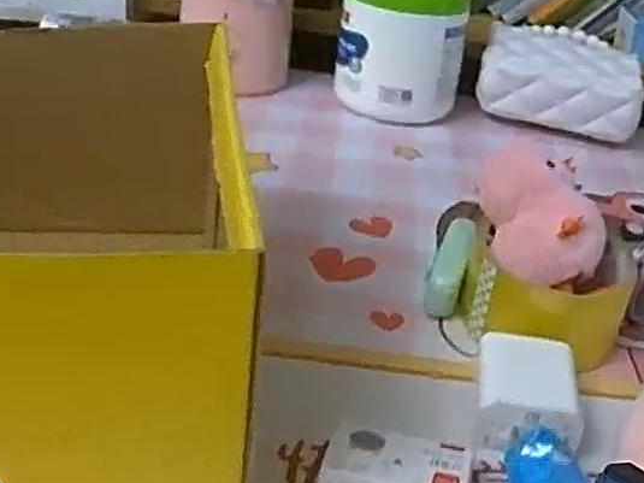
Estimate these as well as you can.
Question: Robot gripper fingers open to 3 inches: is the pink paw toy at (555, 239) too wide to fit between them? (Y/N)
Answer: N.

Question: Which way must the pink paw toy move to be centred horizontally in the photo, right or left?
Answer: Left.

